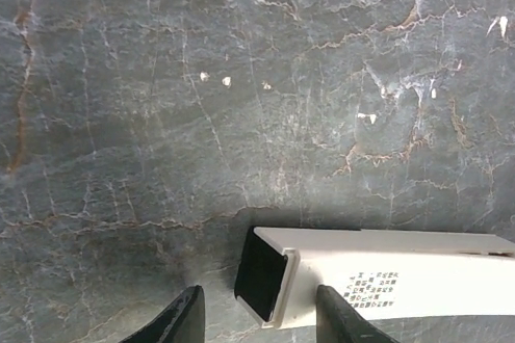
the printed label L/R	right
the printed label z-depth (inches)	6.4
